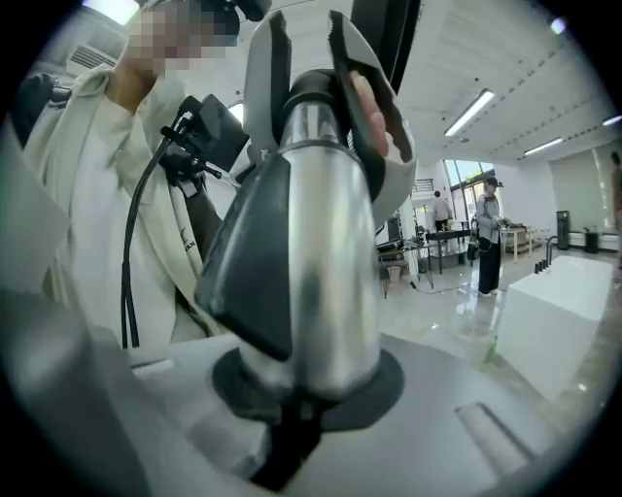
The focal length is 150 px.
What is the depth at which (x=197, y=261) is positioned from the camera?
0.233 metres

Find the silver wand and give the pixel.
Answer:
(320, 253)
